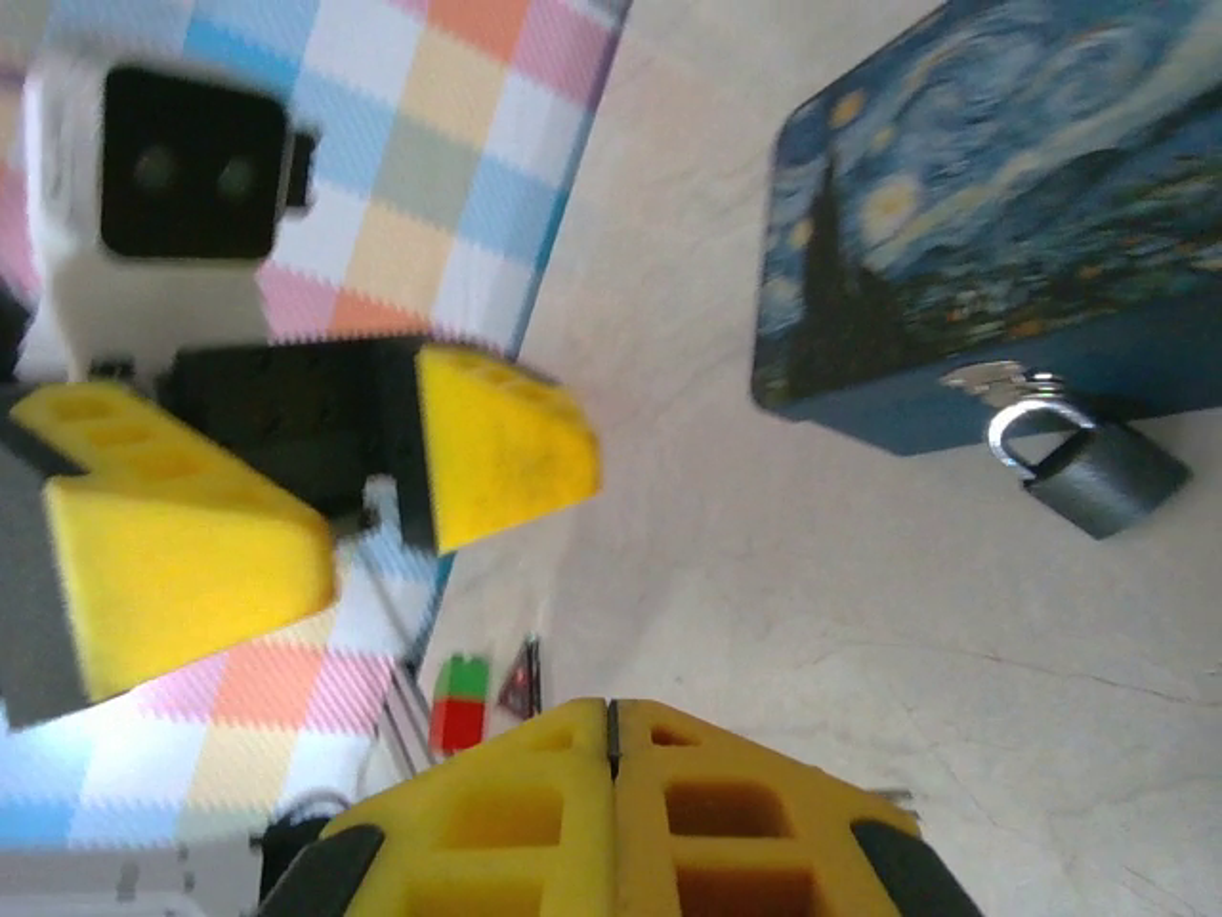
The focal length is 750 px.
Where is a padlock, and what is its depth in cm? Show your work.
Pixel: (1104, 478)
Edge pixels: (1003, 409), (1152, 509)
Apparent size = √((1152 - 1003)² + (509 - 409)²) = 179 px
True size ≈ 5.0 cm
Depth = focal length × true size / apparent size = 750 × 5.0 / 179 = 20.9 cm
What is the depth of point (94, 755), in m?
0.680
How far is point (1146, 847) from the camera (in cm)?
20.1
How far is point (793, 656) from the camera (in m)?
0.326
